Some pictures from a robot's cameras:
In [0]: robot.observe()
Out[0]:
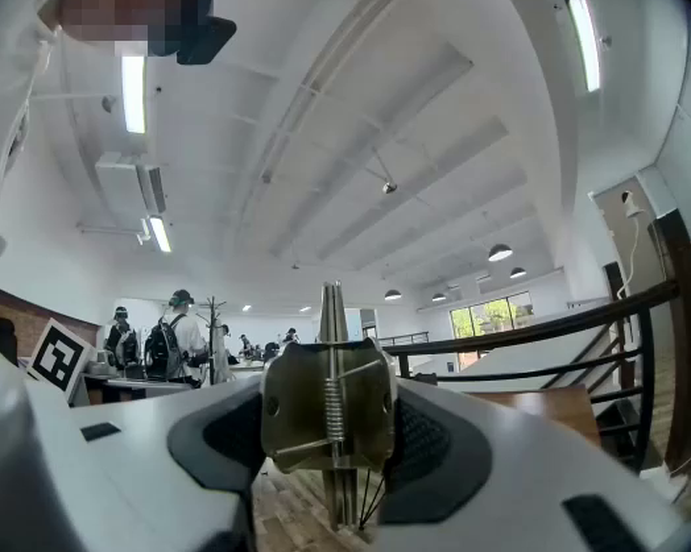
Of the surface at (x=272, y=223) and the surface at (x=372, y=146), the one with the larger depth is the surface at (x=272, y=223).
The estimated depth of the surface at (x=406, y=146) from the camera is 291 centimetres.
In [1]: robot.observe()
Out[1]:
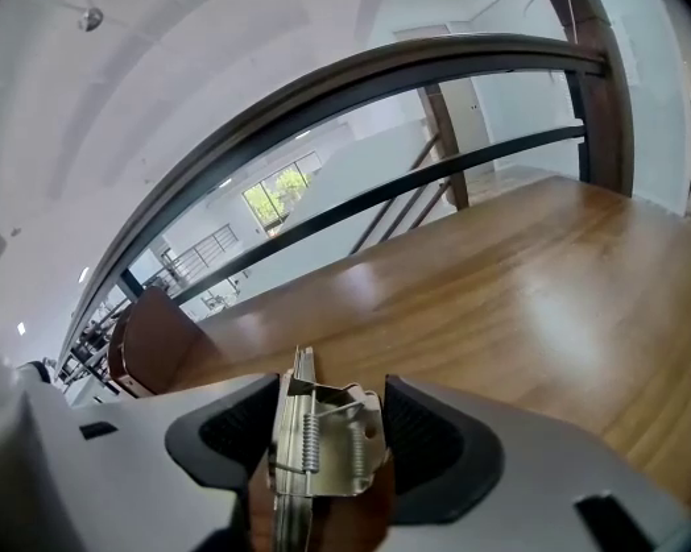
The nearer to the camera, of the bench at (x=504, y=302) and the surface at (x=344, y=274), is the bench at (x=504, y=302).
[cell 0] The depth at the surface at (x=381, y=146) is 268 centimetres.
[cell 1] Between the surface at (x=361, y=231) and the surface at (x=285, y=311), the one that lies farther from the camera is the surface at (x=361, y=231).
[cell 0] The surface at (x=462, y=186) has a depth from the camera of 376 centimetres.
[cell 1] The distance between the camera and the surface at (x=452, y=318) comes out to 15 centimetres.
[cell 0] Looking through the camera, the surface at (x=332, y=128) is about 245 centimetres away.
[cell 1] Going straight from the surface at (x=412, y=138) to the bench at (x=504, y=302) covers 200 centimetres.
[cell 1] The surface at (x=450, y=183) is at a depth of 176 centimetres.
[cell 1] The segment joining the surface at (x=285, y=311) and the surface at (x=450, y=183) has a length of 210 centimetres.
